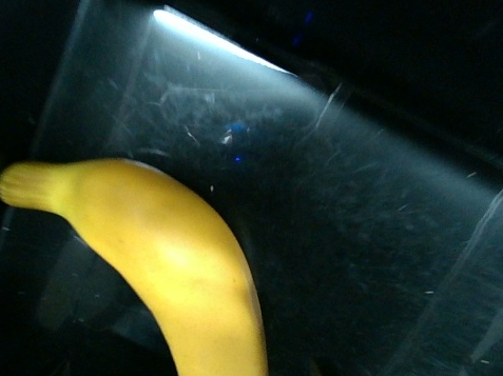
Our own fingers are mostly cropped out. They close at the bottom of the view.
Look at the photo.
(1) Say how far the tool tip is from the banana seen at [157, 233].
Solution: approximately 2.7 in
